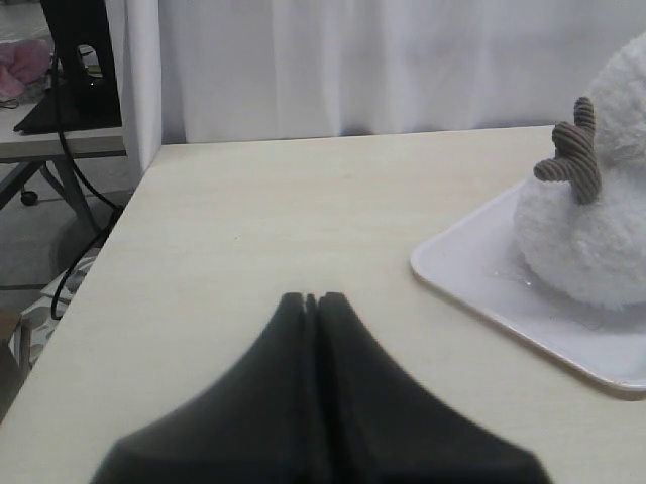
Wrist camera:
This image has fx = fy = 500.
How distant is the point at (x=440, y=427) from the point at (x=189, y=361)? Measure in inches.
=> 13 in
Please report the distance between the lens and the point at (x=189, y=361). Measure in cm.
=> 36 cm
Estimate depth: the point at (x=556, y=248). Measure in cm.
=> 35 cm
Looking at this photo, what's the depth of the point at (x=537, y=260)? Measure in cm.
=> 37 cm
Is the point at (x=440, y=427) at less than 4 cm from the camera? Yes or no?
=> no
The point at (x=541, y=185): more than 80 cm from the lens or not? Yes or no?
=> no
